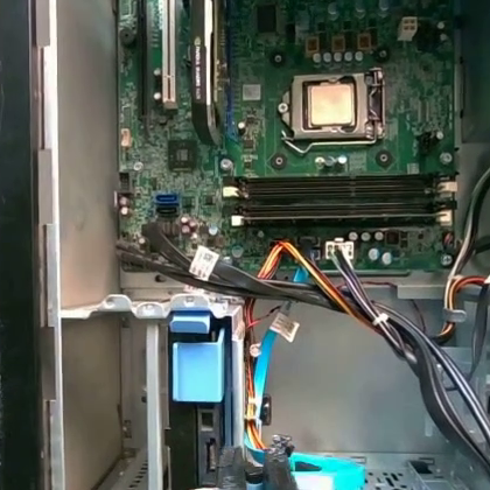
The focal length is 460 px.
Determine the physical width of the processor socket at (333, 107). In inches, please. 1.8
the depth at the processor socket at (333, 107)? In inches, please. 12.8
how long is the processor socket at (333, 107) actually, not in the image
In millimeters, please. 74
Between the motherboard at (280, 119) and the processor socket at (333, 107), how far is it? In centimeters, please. 3.8
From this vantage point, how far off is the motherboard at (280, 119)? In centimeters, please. 33.4
